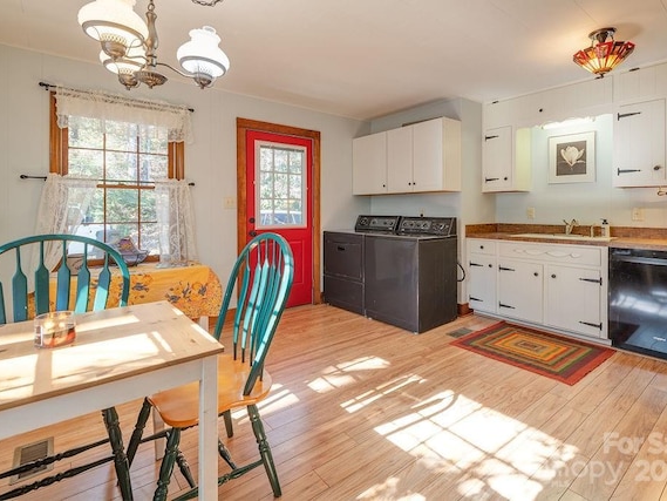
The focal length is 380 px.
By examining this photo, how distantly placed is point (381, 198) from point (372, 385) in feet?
9.59

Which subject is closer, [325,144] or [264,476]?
[264,476]

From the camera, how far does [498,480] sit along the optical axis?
158 cm

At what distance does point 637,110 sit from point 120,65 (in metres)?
3.62

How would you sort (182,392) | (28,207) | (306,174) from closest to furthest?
(182,392) < (28,207) < (306,174)

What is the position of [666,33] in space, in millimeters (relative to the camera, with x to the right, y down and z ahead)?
(2210, -1438, 2435)

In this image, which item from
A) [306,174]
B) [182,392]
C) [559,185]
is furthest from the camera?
[306,174]

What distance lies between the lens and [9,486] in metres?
1.64

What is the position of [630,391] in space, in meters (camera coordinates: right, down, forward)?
(1.86, 0.88, 2.31)

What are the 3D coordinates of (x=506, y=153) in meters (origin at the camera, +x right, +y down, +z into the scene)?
(1.80, -1.01, 3.86)

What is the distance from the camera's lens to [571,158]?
3.65 metres

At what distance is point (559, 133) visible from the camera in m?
3.73

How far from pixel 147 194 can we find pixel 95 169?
417mm

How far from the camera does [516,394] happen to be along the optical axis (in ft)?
7.56

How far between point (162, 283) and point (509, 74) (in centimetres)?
337

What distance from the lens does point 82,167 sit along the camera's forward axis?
3.15 metres

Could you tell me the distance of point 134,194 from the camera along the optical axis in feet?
11.1

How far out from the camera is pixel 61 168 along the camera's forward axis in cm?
305

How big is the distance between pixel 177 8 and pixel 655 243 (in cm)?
367

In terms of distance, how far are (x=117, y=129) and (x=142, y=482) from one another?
108 inches

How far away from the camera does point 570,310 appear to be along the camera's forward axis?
10.6 ft

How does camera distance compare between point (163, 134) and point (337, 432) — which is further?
point (163, 134)
